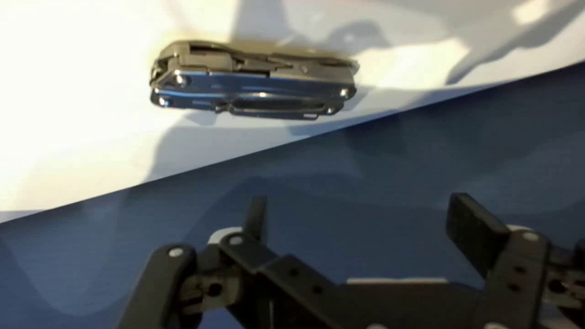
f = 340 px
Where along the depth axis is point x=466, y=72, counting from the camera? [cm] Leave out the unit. 20
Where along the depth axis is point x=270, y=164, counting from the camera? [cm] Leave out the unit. 26
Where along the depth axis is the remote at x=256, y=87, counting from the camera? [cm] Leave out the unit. 16
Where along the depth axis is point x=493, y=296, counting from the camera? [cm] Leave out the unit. 8
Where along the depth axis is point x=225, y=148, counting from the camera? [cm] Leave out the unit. 25
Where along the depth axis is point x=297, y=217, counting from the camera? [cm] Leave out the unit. 24
